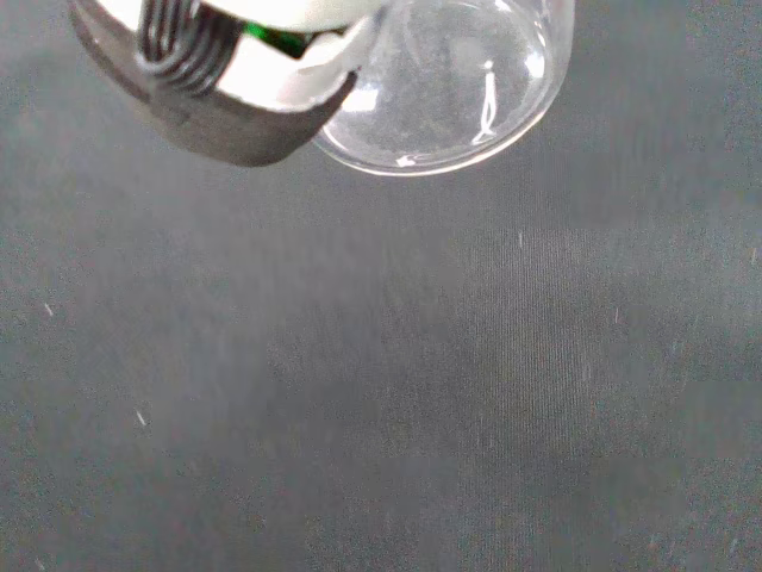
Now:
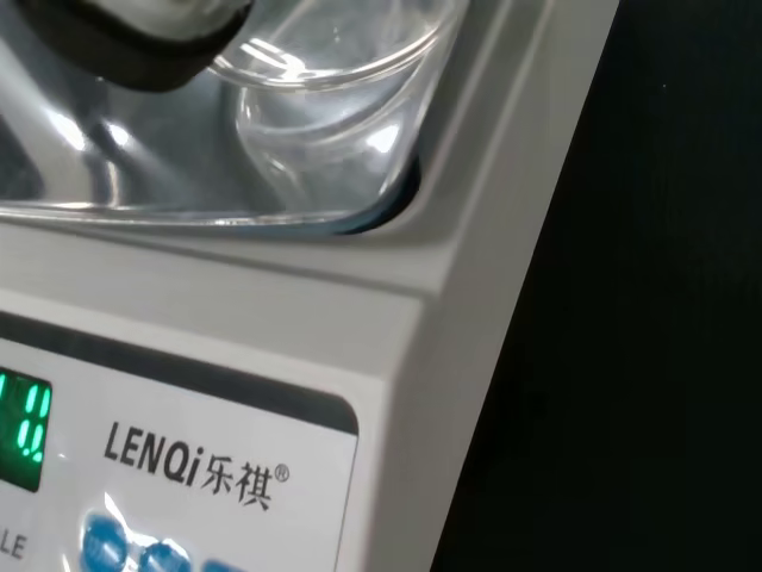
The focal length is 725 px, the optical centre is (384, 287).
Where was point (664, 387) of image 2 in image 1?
out of view
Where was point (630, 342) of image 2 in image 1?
out of view
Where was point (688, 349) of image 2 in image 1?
out of view
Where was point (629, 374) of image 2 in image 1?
out of view
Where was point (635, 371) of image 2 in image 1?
out of view
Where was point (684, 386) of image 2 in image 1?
out of view
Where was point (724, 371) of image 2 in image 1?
out of view
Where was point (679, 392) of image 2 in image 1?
out of view
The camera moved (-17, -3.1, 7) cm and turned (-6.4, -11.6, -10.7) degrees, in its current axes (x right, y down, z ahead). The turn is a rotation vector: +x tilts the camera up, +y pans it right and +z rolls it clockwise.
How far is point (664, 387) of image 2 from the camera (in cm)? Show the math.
Match in image 1: out of view, so can't triangulate
Depth by eye ≈ 17.0 cm
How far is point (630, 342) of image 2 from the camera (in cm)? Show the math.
Match in image 1: out of view, so can't triangulate
Depth by eye ≈ 17.8 cm
